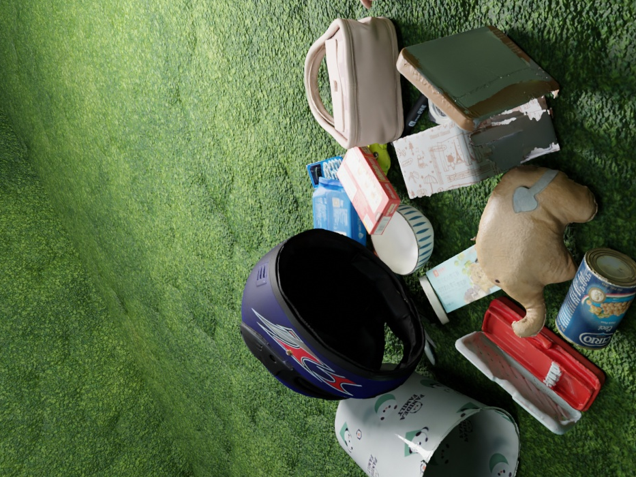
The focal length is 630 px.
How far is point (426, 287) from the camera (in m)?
1.10
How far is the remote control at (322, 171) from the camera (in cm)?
115.9
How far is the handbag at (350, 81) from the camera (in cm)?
101.0
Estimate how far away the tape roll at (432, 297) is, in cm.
102.4
